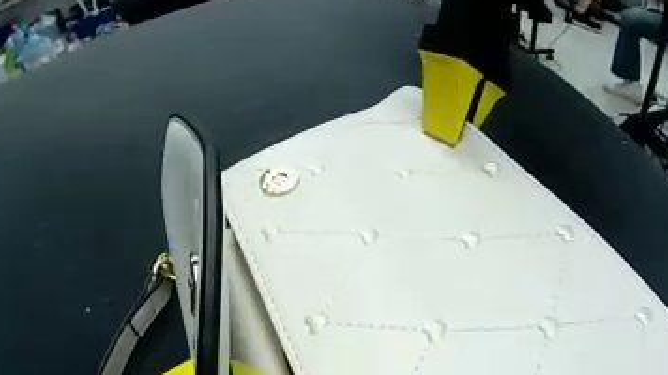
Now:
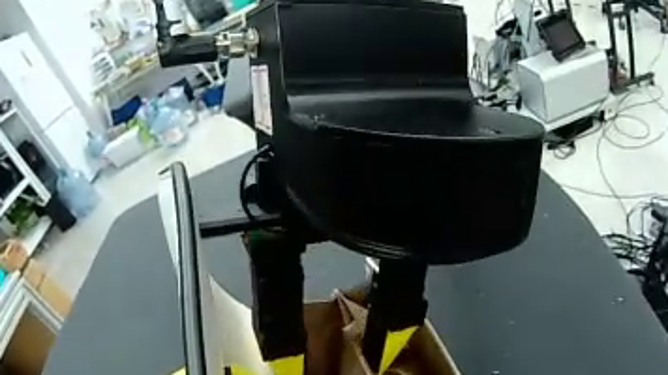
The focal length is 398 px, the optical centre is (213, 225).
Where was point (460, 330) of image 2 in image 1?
hidden
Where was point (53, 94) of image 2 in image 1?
out of view
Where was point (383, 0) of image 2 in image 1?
moved
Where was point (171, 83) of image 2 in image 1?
[45, 11]
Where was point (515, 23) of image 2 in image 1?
out of view
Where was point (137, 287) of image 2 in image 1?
[3, 152]
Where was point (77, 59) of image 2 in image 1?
out of view
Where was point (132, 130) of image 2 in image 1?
out of view
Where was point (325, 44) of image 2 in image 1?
moved
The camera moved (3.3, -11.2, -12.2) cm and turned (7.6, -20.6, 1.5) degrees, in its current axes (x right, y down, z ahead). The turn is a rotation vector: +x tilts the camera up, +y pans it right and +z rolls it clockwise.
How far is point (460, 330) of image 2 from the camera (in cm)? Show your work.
Match in image 1: hidden, so can't triangulate
Depth by eye ≈ 26.6 cm
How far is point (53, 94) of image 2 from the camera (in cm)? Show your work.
Match in image 1: out of view, so can't triangulate
Depth by eye ≈ 418.4 cm
